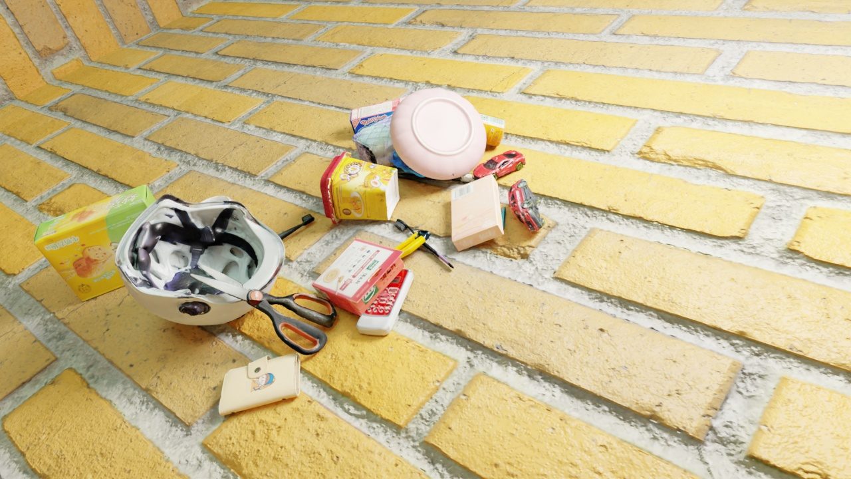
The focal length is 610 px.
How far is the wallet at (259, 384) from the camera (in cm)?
88.9
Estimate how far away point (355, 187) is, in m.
1.10
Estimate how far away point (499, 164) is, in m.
1.16
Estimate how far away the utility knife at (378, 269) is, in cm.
102.7
